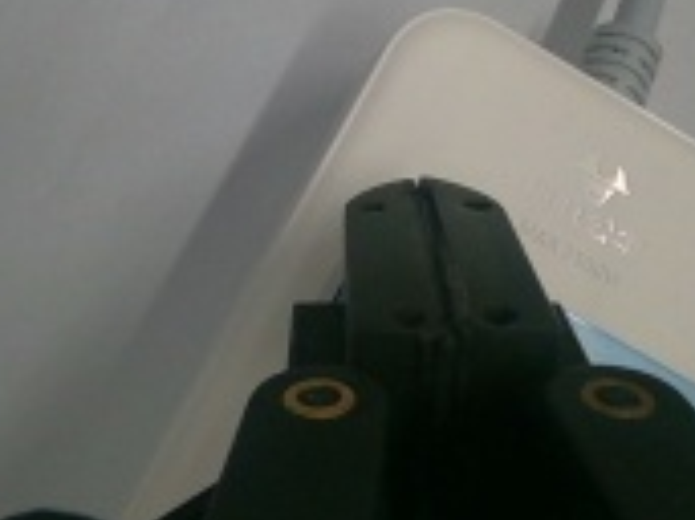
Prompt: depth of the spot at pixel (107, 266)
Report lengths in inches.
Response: 5.4

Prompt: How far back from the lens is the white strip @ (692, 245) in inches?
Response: 5.0

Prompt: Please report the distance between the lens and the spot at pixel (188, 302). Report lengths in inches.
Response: 5.4

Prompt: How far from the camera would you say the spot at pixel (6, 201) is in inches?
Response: 5.3

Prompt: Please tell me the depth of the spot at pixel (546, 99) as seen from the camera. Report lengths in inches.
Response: 4.9

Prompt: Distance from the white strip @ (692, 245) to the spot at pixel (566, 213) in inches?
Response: 0.8

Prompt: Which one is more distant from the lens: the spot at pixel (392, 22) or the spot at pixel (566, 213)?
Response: spot at pixel (392, 22)

